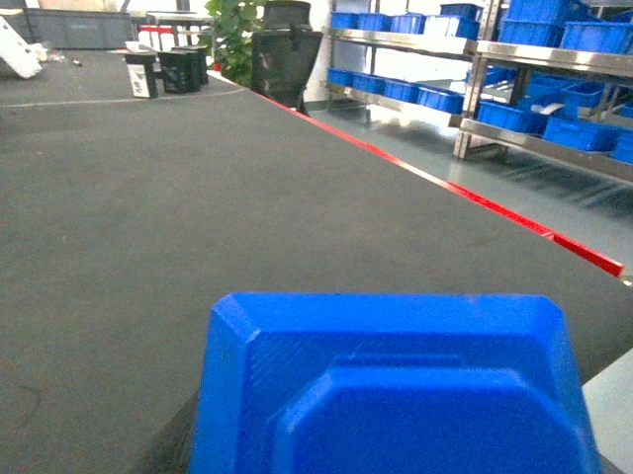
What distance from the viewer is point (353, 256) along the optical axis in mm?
524

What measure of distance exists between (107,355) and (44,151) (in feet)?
2.249

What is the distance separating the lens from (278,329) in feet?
0.228

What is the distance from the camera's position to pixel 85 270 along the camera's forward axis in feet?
1.554

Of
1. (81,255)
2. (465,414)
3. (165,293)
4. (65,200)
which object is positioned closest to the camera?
(465,414)

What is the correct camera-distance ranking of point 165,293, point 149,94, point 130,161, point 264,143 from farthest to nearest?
point 149,94
point 264,143
point 130,161
point 165,293

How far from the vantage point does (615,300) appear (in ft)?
1.574

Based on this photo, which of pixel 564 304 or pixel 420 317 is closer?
pixel 420 317

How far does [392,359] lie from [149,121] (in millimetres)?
1155

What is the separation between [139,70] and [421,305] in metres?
1.450

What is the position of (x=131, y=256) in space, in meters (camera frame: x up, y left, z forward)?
(-0.012, 0.246, 0.503)

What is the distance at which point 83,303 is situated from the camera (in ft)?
1.382

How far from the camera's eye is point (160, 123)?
105.3 centimetres

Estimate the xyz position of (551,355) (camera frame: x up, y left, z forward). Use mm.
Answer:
(-19, -39, 70)

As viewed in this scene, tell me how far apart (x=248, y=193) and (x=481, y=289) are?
0.413 metres

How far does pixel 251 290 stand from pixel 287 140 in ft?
1.974

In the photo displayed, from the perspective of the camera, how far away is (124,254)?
0.507 meters

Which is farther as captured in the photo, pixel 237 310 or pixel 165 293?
pixel 165 293

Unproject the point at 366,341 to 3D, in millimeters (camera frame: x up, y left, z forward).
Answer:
(-16, -7, 69)

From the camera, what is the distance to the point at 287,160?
849 millimetres

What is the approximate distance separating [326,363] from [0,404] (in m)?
0.370

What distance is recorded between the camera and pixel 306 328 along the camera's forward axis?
0.070 m

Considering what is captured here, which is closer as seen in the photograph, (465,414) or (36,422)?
(465,414)
